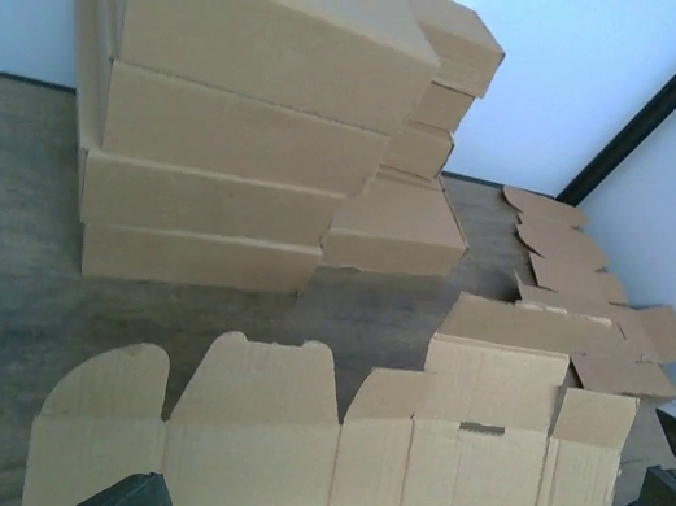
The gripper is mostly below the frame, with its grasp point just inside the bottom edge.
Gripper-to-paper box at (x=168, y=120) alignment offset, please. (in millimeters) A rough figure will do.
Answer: left: 141, then up: 51
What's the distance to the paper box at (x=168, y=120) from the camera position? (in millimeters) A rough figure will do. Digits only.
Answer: 301
